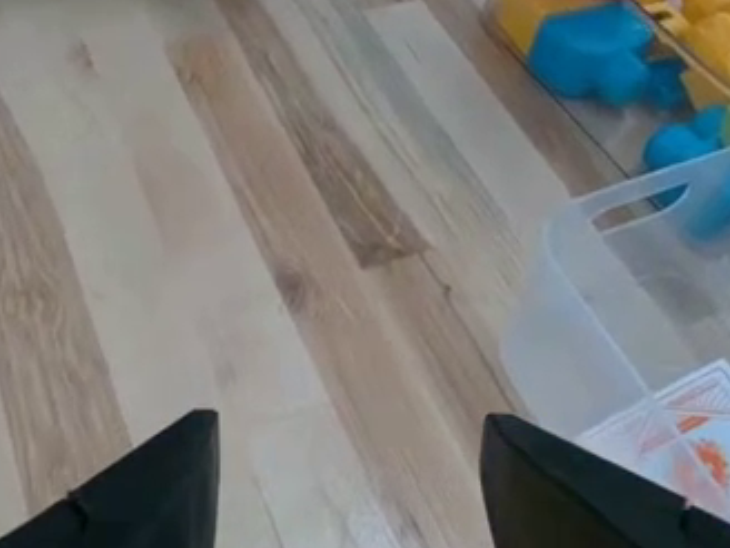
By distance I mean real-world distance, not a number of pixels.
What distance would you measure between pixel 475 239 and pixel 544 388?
0.10m

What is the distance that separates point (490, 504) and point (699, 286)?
33.2 centimetres

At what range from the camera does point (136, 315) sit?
32.8 centimetres

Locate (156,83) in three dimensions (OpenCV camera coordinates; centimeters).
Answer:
(-12.2, -11.0, 41.6)

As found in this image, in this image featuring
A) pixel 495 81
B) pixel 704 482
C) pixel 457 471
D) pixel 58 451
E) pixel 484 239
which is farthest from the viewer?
pixel 495 81

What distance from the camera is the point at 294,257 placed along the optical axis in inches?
14.27

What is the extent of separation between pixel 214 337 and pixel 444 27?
0.889 feet

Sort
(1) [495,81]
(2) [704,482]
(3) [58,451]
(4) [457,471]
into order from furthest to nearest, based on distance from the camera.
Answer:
1. (1) [495,81]
2. (4) [457,471]
3. (3) [58,451]
4. (2) [704,482]

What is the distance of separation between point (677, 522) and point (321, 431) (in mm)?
248

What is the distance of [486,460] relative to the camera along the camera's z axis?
0.343 ft

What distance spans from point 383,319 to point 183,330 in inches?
3.75

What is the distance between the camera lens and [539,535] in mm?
87

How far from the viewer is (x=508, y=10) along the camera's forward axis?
47.0 cm

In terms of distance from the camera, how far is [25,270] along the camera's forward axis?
332 mm

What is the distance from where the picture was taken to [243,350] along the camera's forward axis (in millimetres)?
328

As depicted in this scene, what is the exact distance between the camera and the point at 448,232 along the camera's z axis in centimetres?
38.7

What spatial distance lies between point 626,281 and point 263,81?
0.756ft

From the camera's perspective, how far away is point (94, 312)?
0.33m

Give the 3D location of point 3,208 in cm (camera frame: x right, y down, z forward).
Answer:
(-18.3, -3.3, 35.0)

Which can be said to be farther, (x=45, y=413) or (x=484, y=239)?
(x=484, y=239)

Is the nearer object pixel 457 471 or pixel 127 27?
pixel 457 471

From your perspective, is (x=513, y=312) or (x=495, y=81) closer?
(x=513, y=312)

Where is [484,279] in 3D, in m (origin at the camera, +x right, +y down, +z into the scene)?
(0.058, 0.003, 0.374)
